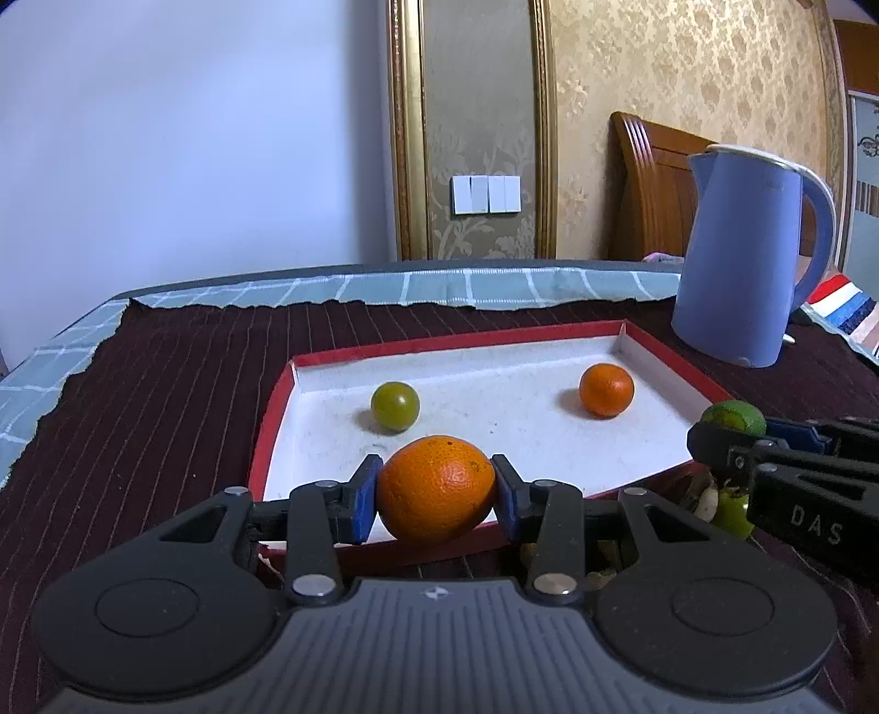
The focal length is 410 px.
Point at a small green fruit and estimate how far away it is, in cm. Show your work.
Location: (394, 406)
Opposite edges: (395, 381), (395, 433)
Size in the image = 433 − 381 = 52 px
True size ≈ 3.5 cm
Distance from the camera = focal length × true size / size in the image = 410 × 3.5 / 52 = 27.6 cm
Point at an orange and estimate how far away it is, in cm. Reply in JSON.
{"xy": [435, 487], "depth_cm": 11.7}
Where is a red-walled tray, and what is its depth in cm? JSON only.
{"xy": [273, 407], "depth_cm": 26.0}
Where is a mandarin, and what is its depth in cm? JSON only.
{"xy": [606, 389], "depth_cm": 27.6}
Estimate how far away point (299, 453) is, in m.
0.264
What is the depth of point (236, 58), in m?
0.655
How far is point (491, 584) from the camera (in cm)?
6.1
